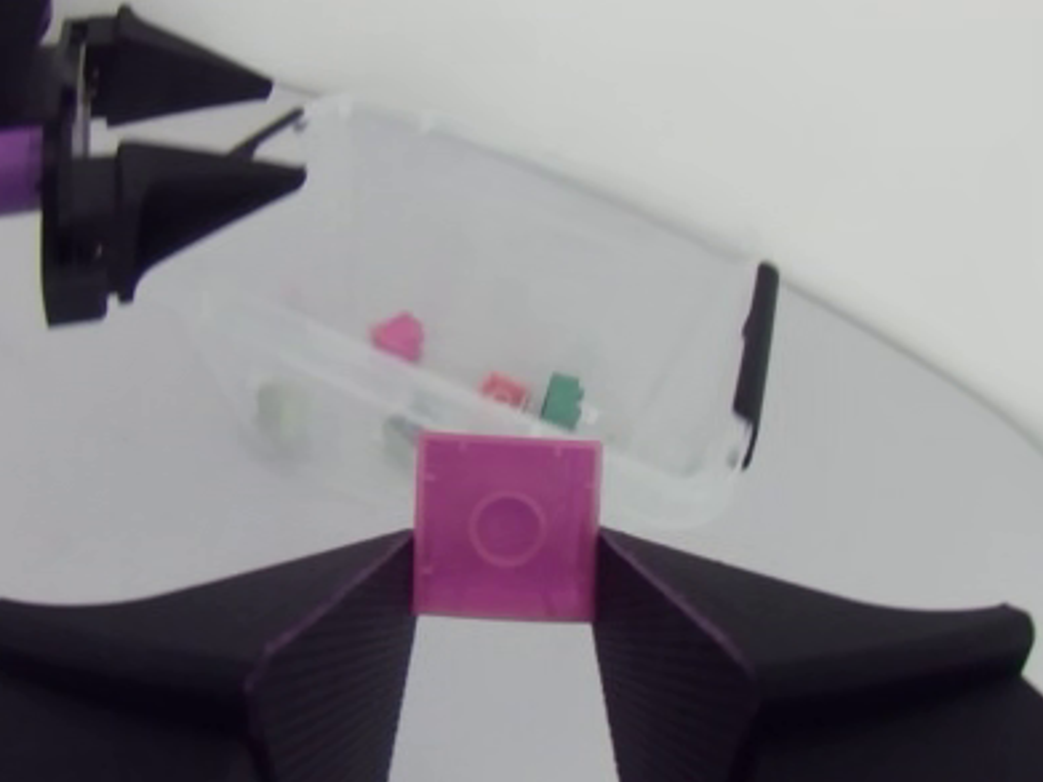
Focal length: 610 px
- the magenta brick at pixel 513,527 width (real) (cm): 2.8
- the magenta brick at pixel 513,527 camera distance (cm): 9.0
